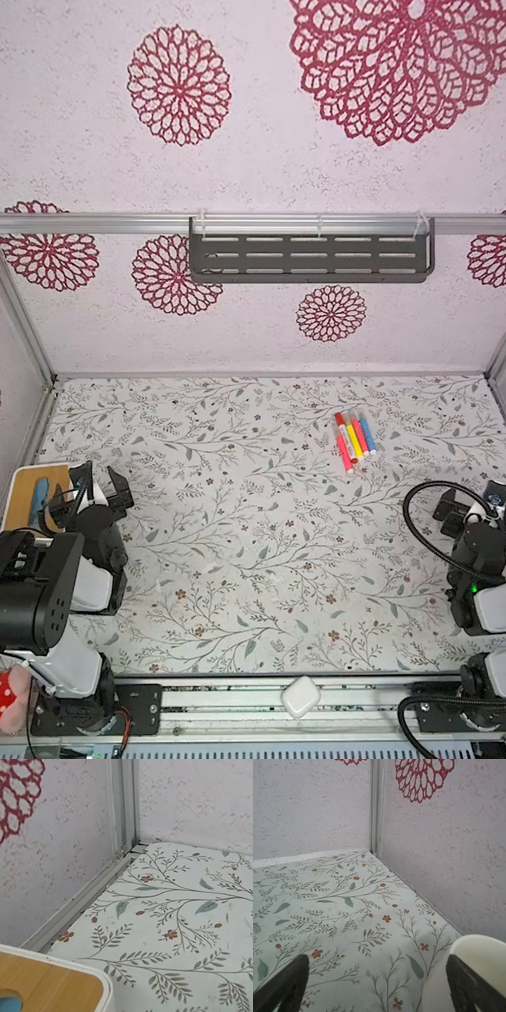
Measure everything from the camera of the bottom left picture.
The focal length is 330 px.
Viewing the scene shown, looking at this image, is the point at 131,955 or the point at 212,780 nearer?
the point at 131,955

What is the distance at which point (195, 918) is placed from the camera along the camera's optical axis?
1.137 ft

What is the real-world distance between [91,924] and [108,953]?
4.8 cm

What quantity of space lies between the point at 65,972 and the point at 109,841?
13.75 inches

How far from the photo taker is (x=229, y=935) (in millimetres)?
320

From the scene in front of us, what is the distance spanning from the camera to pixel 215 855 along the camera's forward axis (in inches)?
18.03

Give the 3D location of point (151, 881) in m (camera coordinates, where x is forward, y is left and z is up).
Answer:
(0.414, -0.032, 0.005)

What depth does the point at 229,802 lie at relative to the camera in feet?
1.56

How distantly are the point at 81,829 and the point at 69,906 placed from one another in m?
0.10

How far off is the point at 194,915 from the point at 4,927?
210 millimetres

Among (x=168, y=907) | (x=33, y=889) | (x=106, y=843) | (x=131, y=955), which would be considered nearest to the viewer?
(x=131, y=955)

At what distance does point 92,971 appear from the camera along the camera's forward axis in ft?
0.70

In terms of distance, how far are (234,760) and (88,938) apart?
308mm

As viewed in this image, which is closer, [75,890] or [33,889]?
[33,889]

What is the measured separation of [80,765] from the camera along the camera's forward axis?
44.2 cm

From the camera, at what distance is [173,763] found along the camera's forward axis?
1.610 ft

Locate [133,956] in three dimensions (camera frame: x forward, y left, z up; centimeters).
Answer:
(30.7, -0.6, -6.2)

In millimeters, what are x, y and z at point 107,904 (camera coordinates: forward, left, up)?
(378, 22, -20)

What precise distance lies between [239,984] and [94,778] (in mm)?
335

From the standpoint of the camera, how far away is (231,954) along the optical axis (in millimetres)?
298

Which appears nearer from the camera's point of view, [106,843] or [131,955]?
[131,955]

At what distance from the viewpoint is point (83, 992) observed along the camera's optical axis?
20.0cm

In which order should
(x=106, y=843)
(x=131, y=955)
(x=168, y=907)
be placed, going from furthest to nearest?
(x=106, y=843)
(x=168, y=907)
(x=131, y=955)
